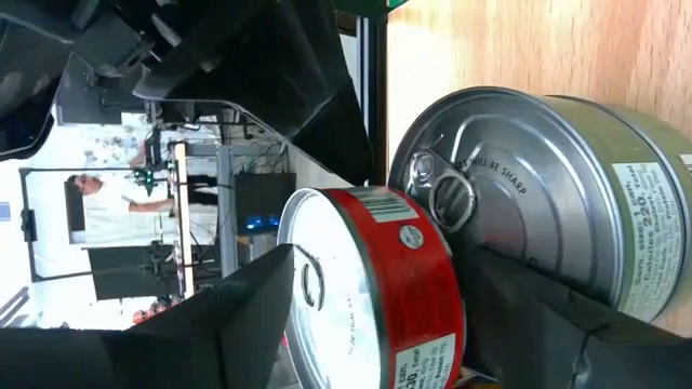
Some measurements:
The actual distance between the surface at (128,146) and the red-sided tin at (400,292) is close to 3.90m.
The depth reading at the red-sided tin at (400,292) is 0.09m.
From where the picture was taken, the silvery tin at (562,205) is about 0.08m away.
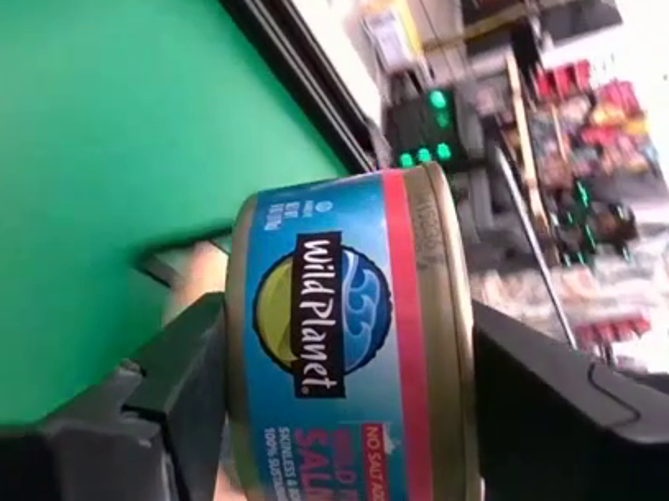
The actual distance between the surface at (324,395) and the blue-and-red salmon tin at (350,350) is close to 0.01m.
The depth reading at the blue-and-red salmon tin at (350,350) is 0.09m.
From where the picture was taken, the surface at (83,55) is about 0.26m away.
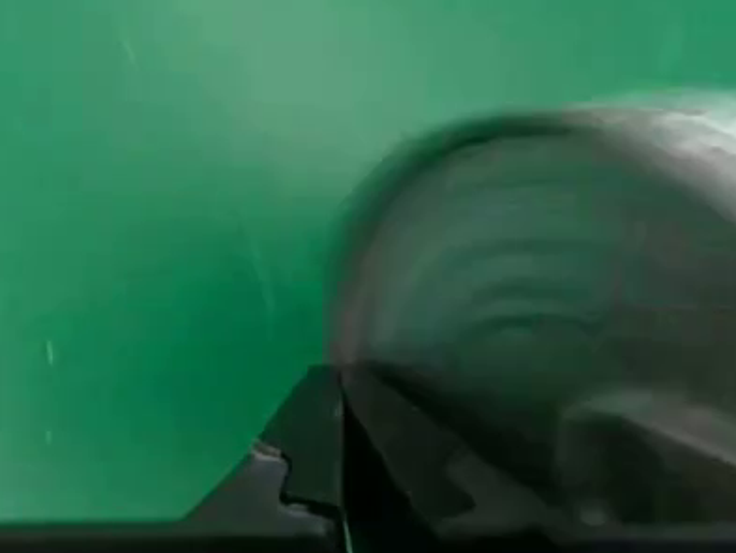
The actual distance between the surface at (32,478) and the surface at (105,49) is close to 0.09m.
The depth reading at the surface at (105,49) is 0.12m.
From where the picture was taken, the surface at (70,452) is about 0.12m away.
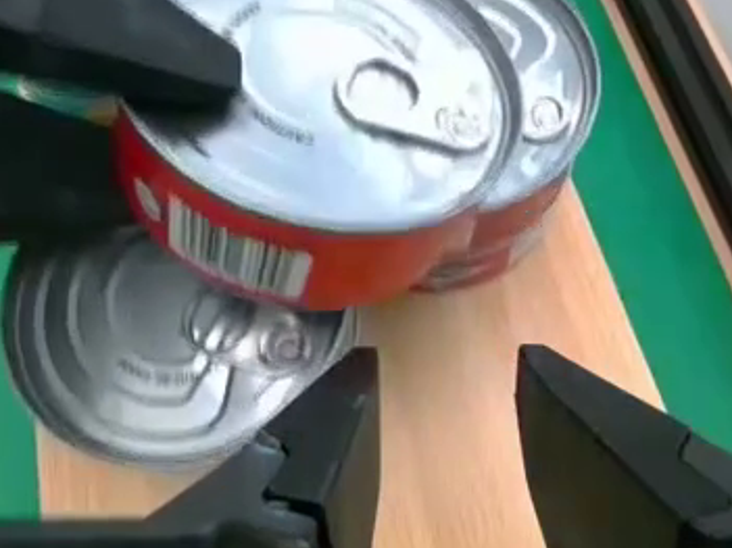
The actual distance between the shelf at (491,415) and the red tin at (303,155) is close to 0.13m.
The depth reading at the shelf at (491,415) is 0.22m.
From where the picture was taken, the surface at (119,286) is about 0.17m away.
